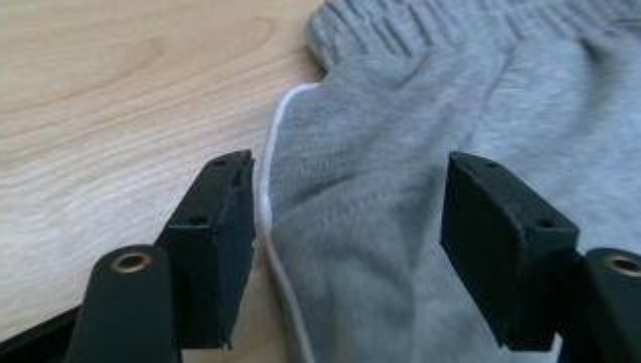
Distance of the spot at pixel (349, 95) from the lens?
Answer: 0.144 metres
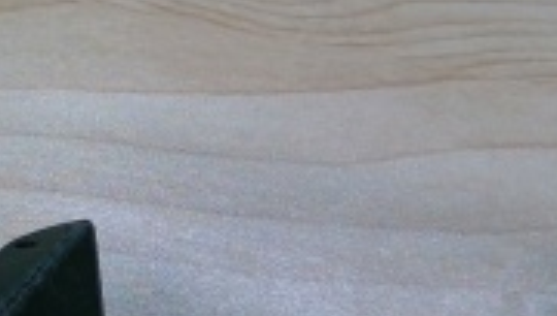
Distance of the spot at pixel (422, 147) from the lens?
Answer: 0.122 metres
